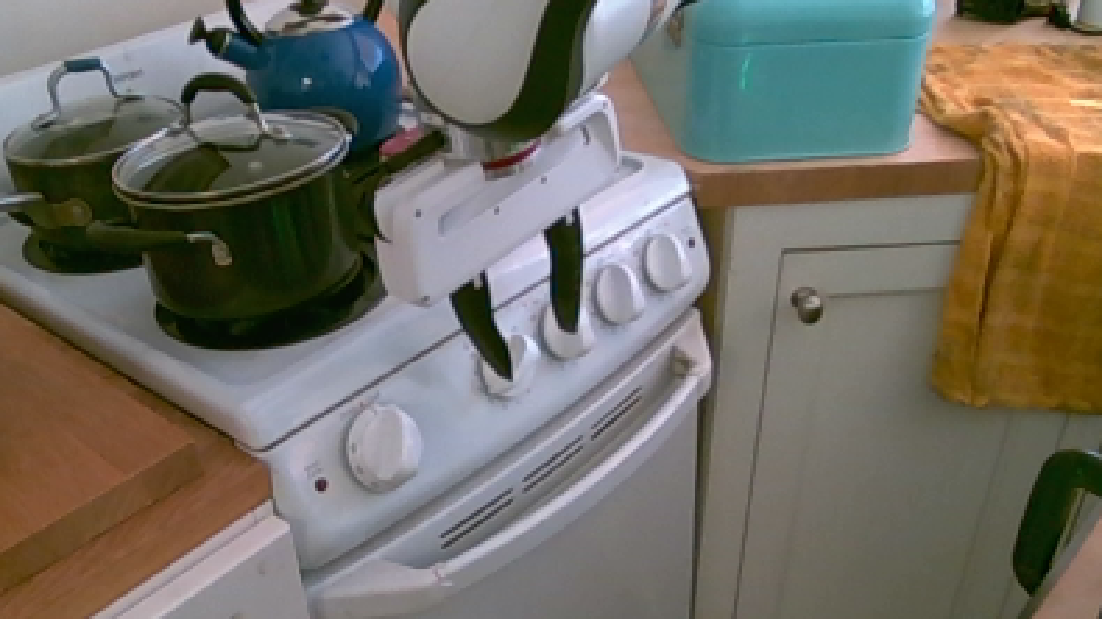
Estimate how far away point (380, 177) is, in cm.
66.1
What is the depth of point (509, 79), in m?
0.517
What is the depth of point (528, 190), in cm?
72.6
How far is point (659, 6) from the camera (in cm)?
58.4
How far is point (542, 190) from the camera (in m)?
0.735
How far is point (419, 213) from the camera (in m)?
0.670
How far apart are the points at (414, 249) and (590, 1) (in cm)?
22.1
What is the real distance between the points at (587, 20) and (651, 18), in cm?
8.8
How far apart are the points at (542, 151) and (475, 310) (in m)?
0.113
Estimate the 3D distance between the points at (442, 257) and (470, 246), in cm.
2.4
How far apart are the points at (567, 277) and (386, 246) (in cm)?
16.9
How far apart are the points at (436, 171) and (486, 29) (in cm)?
17.7
